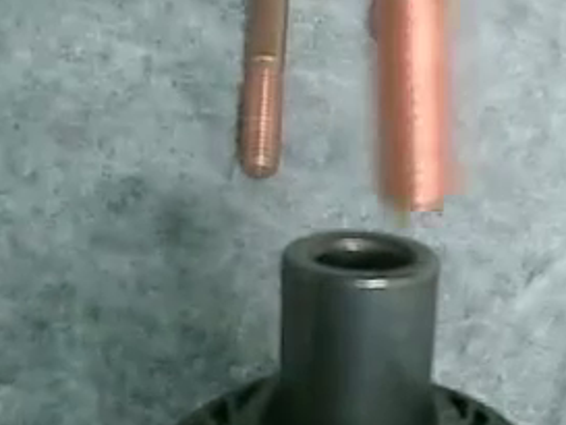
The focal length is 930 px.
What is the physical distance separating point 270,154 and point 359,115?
0.101 ft

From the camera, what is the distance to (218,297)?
208 millimetres

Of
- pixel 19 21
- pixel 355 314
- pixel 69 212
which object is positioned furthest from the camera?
pixel 19 21

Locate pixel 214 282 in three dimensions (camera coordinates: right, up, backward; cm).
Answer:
(-1.5, -1.6, -21.0)

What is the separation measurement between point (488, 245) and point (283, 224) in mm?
50

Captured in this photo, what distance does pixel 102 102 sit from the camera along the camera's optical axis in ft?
0.761

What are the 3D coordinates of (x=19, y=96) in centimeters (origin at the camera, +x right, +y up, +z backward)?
(-6.1, 2.7, -23.0)

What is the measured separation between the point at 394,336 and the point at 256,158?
0.119m

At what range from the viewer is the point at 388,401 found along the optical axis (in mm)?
110

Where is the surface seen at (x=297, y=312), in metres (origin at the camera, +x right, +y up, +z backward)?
(0.002, -0.012, -0.112)

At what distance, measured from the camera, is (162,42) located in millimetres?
244

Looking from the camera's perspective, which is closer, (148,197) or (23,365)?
(23,365)

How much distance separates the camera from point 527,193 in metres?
0.234

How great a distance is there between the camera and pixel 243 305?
0.207 meters

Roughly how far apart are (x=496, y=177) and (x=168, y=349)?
94 millimetres

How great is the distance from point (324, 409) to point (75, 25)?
15.9 centimetres

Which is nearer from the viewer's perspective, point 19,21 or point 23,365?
point 23,365

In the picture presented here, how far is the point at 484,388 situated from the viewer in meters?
0.202

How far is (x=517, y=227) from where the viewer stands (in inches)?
8.97

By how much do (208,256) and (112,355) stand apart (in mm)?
31

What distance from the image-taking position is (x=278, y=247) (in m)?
0.217

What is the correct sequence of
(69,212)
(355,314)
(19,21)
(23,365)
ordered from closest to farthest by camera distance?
(355,314) < (23,365) < (69,212) < (19,21)

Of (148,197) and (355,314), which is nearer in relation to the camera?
(355,314)
